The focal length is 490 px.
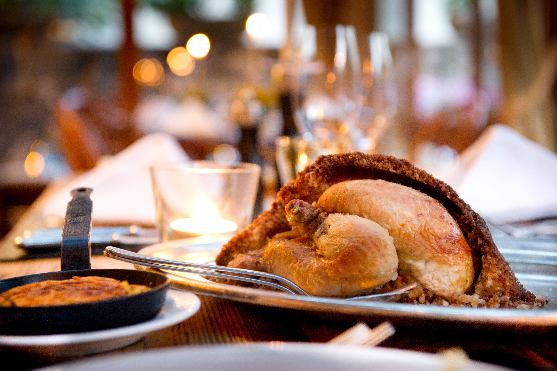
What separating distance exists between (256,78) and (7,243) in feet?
25.2

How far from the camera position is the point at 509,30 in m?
3.75

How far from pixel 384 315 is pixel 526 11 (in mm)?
3970

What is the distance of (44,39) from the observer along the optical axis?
8000 mm

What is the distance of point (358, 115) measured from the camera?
4.83 ft

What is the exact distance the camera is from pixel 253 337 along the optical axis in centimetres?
45

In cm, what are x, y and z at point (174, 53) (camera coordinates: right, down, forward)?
(-178, -226, 841)

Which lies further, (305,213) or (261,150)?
(261,150)

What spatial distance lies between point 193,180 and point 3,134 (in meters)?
8.34

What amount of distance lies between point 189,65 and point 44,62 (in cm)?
234

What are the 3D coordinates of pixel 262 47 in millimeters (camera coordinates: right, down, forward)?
(-278, -2387, 8516)

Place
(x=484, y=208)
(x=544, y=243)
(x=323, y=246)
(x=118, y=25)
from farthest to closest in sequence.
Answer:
1. (x=118, y=25)
2. (x=484, y=208)
3. (x=544, y=243)
4. (x=323, y=246)

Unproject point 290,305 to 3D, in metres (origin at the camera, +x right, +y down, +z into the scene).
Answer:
(0.01, 0.10, 0.43)

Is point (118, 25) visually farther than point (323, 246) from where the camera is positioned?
Yes

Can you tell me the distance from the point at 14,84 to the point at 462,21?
22.4ft

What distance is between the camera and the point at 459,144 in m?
3.13

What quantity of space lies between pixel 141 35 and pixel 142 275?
8.58 m

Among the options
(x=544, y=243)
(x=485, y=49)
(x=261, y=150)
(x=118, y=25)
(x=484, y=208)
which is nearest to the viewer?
(x=544, y=243)

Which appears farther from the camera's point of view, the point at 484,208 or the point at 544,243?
the point at 484,208

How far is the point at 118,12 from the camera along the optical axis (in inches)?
285

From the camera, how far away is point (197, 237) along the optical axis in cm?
79

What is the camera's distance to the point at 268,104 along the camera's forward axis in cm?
294

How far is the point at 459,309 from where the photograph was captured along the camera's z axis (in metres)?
0.41
